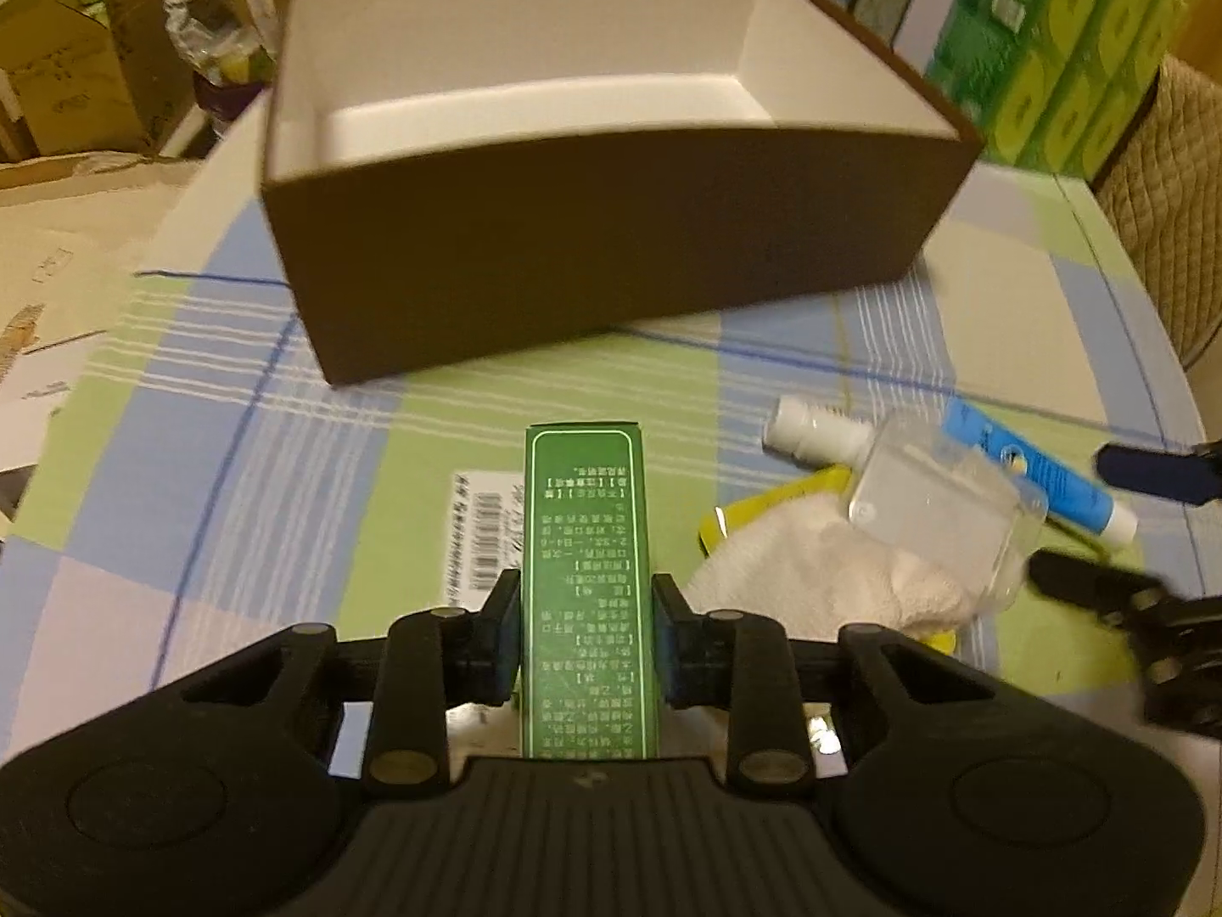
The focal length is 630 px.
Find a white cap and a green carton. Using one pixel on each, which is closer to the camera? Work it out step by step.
White cap: at (810, 433), depth ≈ 25.8 cm
Green carton: at (589, 686), depth ≈ 12.3 cm
Compare the depths: 12.3 < 25.8
Answer: green carton
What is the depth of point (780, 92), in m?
0.355
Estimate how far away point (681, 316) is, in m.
0.299
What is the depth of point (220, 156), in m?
0.325
